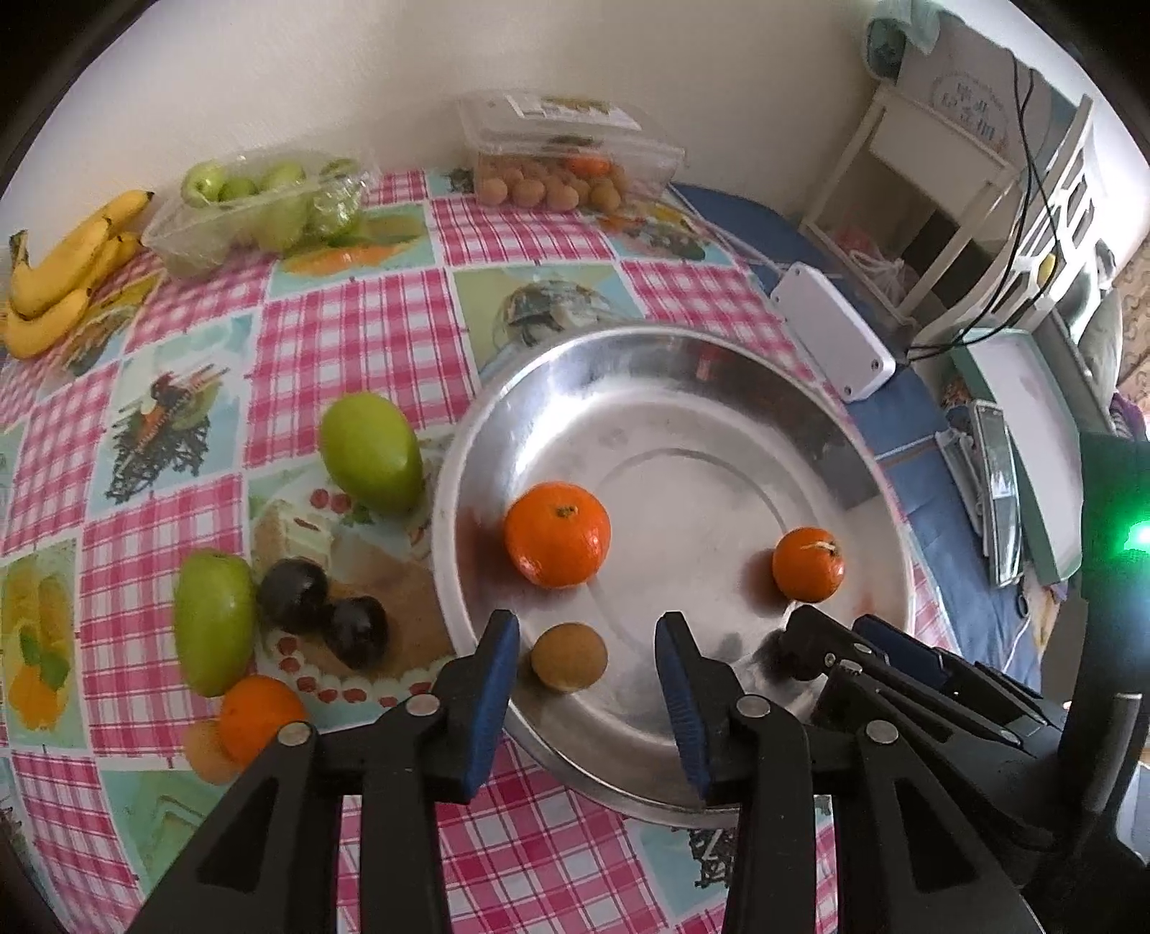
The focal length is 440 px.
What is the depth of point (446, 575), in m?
0.14
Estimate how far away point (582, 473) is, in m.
0.20
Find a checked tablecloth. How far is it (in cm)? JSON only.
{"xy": [346, 338], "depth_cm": 20.8}
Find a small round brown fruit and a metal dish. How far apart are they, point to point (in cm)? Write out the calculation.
Small round brown fruit: at (568, 657), depth ≈ 14.9 cm
Metal dish: at (718, 373), depth ≈ 23.3 cm
Offset across the image ≈ 15.1 cm
Depth offset = 23.3 − 14.9 = 8.4 cm
Total distance = √(offset across the image² + depth offset²) = √(15.1² + 8.4²) = 17.3 cm
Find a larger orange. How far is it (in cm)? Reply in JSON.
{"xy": [558, 532], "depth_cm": 15.5}
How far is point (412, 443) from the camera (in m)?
0.16
